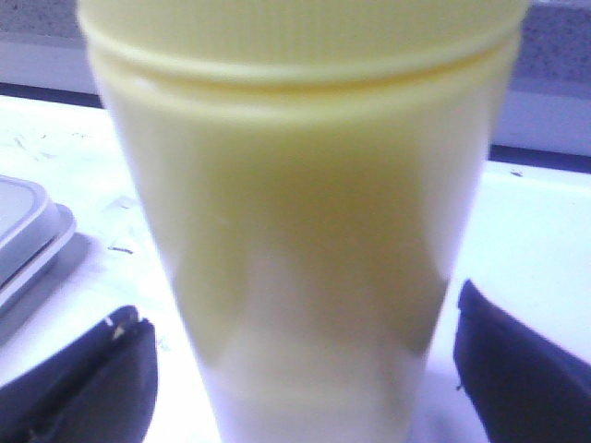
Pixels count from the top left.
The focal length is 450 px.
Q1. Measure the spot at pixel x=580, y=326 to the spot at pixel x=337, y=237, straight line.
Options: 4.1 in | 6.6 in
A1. 6.6 in

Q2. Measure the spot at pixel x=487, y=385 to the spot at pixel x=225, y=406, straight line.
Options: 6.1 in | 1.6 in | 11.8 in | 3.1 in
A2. 3.1 in

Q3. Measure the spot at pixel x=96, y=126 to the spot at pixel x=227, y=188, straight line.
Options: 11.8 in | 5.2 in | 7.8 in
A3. 11.8 in

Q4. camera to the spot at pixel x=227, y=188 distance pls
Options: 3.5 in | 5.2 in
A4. 3.5 in

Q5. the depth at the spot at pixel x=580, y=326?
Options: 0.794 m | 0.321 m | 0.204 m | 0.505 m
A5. 0.204 m

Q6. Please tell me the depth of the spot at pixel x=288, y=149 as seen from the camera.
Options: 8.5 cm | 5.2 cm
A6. 8.5 cm

